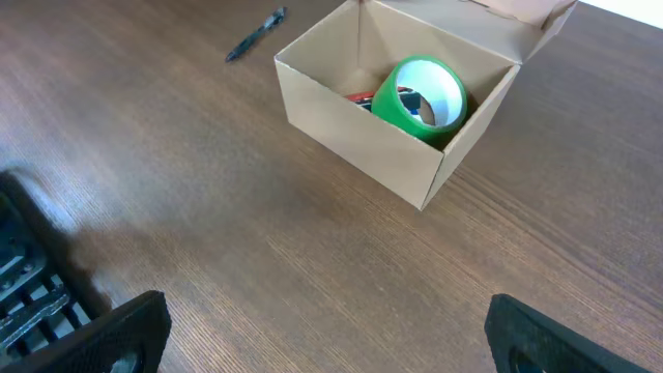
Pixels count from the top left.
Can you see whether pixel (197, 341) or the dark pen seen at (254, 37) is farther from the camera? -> dark pen seen at (254, 37)
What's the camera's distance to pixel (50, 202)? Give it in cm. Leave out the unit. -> 37.2
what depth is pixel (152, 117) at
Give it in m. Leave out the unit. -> 0.430
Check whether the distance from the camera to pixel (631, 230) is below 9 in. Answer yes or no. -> no
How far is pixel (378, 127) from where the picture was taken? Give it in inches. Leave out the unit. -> 11.5
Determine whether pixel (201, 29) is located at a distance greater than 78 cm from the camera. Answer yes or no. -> no
